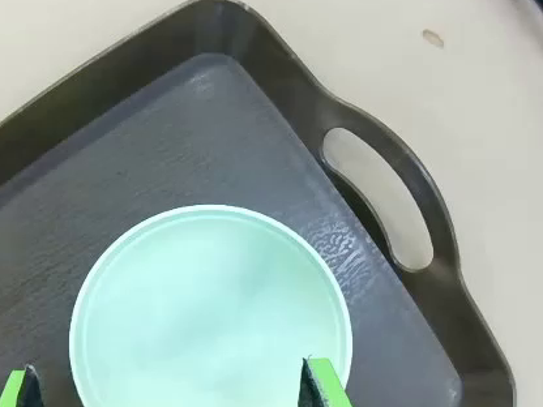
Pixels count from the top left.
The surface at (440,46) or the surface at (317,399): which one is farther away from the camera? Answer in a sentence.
Seen from the camera, of the surface at (440,46) and the surface at (317,399) the further one is the surface at (440,46).

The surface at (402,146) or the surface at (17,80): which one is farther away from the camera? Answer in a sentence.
Seen from the camera, of the surface at (402,146) and the surface at (17,80) the further one is the surface at (17,80).

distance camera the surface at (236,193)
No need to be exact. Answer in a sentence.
The camera sees the surface at (236,193) at a depth of 244 mm.

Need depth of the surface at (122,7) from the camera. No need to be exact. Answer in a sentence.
In this image, the depth of the surface at (122,7) is roughly 269 mm.

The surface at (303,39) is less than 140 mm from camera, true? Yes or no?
No

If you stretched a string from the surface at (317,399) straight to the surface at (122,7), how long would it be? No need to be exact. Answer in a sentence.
As the crow flies, the surface at (317,399) to the surface at (122,7) is 253 mm.

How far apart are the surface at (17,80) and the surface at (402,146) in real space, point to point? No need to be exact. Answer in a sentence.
The estimated distance from the surface at (402,146) to the surface at (17,80) is 224 mm.

